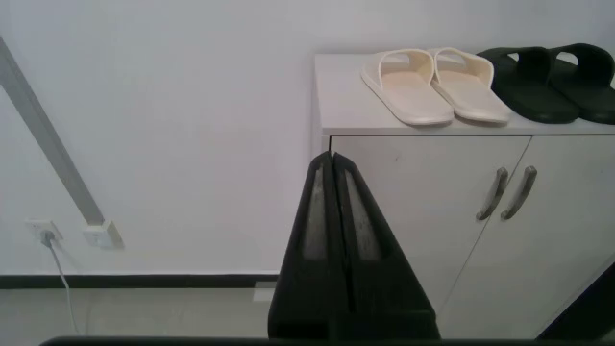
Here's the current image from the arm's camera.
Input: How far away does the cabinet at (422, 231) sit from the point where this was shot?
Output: The distance from the camera to the cabinet at (422, 231) is 15.6 inches.
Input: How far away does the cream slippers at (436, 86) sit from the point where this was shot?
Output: The distance from the camera to the cream slippers at (436, 86) is 13.9 inches.
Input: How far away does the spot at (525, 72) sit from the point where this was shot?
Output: The distance from the camera to the spot at (525, 72) is 14.8 inches.
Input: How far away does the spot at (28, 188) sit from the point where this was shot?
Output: The distance from the camera to the spot at (28, 188) is 24.7 inches.
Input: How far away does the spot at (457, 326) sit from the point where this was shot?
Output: The distance from the camera to the spot at (457, 326) is 22.7 inches.
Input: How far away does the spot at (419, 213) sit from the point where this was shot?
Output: The distance from the camera to the spot at (419, 213) is 14.8 inches.
